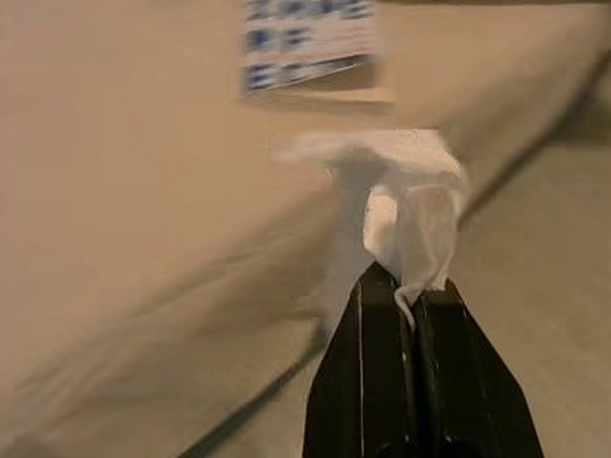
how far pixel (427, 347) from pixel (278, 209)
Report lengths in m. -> 0.407 m.
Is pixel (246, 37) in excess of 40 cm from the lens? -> Yes.
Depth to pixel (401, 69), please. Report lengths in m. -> 0.544 m.
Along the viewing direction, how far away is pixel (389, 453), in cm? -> 6.7 cm.
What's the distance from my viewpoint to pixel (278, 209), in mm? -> 481 mm.
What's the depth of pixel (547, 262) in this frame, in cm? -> 85.2 cm.
